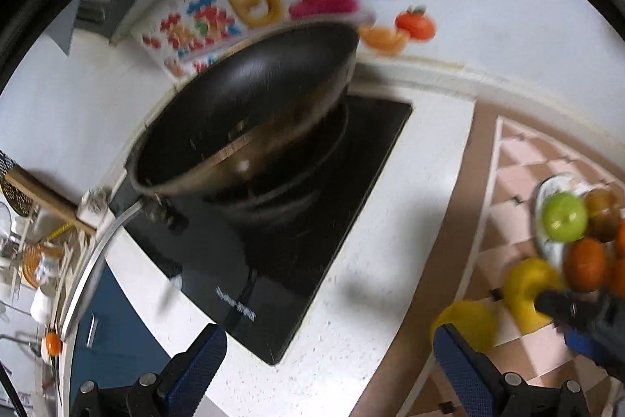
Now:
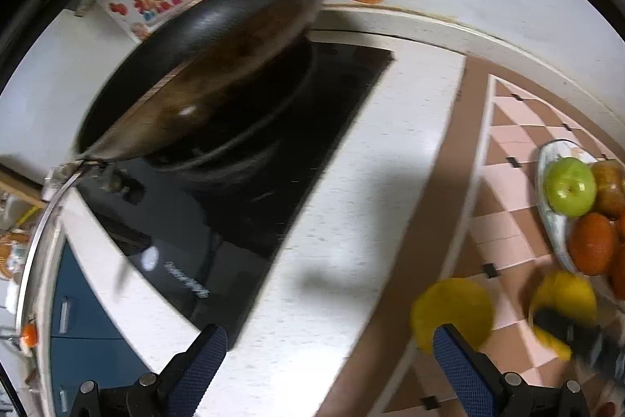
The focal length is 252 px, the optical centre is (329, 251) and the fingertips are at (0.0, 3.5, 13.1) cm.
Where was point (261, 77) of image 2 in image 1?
[308, 137]
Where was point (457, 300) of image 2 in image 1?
[466, 318]
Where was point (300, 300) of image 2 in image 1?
[339, 321]
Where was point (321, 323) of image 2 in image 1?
[356, 340]
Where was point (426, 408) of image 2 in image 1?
[443, 412]
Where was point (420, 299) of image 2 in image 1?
[437, 319]
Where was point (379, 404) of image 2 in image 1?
[403, 409]
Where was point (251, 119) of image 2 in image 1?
[297, 170]
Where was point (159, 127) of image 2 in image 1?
[220, 175]
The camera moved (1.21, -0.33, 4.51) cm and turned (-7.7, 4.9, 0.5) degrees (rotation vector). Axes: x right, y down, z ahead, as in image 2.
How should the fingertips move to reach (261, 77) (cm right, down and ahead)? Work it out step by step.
In image 1: (308, 137)
Lens distortion: too large to triangulate
Depth by eye ≈ 14.6 cm
Right of the camera ≈ -4.9 cm
Down from the camera ≈ -12.6 cm
From the fingertips = (right, down, depth) - fingertips = (-4.9, -12.6, 14.6) - (0.0, 3.5, 13.1) = (-4.9, -16.1, 1.5) cm
Is that point where the fingertips would close? no
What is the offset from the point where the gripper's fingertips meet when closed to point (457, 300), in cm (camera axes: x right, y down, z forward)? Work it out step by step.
In image 1: (466, 318)
Lens distortion: too large to triangulate
Depth by eye ≈ 13.8 cm
Right of the camera ≈ 7.9 cm
Down from the camera ≈ 3.0 cm
From the fingertips = (right, down, depth) - fingertips = (7.9, 3.0, 13.8) - (0.0, 3.5, 13.1) = (7.9, -0.5, 0.7) cm
Is that point where the fingertips would close? no
